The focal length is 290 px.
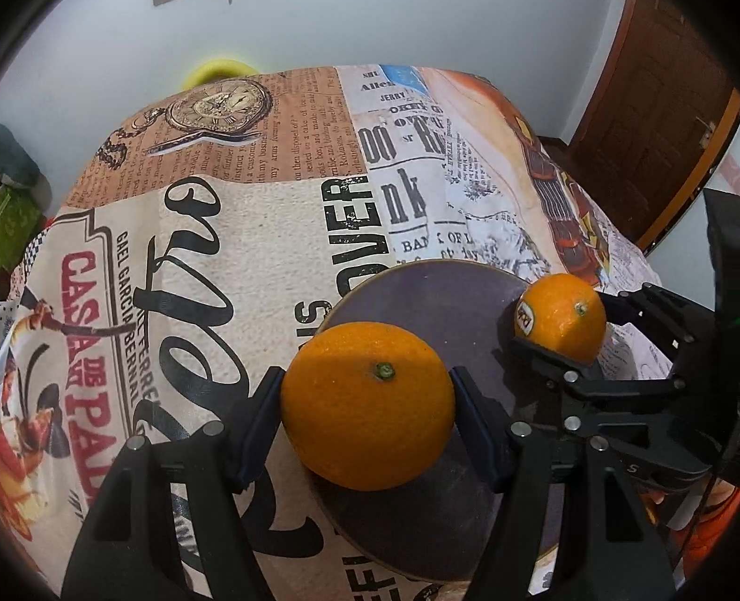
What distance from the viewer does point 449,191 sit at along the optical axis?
23.1 centimetres

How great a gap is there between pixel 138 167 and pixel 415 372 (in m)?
0.29

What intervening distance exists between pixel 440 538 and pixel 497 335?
123 mm

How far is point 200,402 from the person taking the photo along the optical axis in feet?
0.43

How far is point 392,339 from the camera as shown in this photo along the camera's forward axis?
0.10 m

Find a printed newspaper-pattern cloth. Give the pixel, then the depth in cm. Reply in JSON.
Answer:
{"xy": [256, 229], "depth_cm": 19.6}

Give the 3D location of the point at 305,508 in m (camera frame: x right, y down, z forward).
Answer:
(-0.031, 0.102, 0.112)

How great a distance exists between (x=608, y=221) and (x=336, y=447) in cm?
39.2

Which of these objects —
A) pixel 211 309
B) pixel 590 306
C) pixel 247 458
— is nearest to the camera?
pixel 247 458

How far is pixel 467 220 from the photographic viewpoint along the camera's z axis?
8.69 inches

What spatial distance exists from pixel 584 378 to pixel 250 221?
0.762 feet

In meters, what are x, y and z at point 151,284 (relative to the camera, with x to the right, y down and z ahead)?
(-0.148, -0.011, 0.154)

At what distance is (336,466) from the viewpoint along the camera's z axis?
8.1cm

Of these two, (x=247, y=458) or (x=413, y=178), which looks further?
(x=413, y=178)

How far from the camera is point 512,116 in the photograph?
31.5 centimetres

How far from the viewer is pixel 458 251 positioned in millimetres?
207

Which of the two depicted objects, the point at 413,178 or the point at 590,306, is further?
the point at 413,178

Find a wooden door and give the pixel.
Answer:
[650, 112]

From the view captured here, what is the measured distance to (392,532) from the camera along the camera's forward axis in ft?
0.31

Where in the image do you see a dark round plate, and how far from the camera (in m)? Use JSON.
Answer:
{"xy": [458, 300], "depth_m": 0.175}
